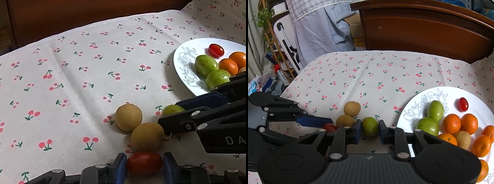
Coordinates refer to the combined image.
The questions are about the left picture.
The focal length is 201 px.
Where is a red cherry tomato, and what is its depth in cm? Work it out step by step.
Pixel: (145, 162)
Endpoints: (144, 151), (144, 177)
Apparent span = 177 - 151 = 26 px
Actual span ≈ 2.1 cm
Depth = focal length × actual span / apparent span = 201 × 2.1 / 26 = 16.2 cm
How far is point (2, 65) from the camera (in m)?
0.239
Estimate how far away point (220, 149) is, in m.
0.117
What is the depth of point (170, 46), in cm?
31.3
